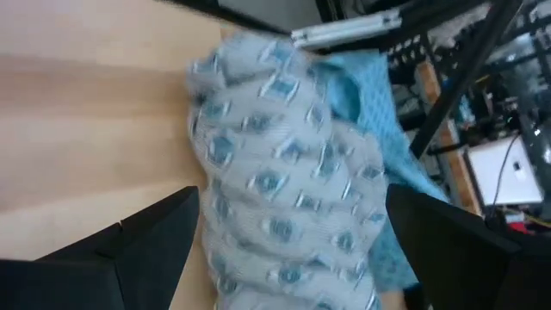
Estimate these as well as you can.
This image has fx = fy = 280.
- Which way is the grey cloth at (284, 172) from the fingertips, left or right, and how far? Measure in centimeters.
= left by 0.5
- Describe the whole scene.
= A crumpled, pale cloth with a repeating blue pattern lies on a light wooden surface, with a teal item behind it. Dark gripper fingers reach in from the lower left and lower right. The right side holds blurry, cluttered dark equipment.
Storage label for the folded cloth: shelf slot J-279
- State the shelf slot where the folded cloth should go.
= The folded cloth should go in shelf slot J-279.
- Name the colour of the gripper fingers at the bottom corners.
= Black
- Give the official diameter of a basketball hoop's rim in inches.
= A basketball hoop's rim has an inside diameter of 18 inches.
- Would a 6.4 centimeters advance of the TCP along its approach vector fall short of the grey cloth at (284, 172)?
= No.
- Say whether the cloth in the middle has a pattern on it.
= Yes, it does.
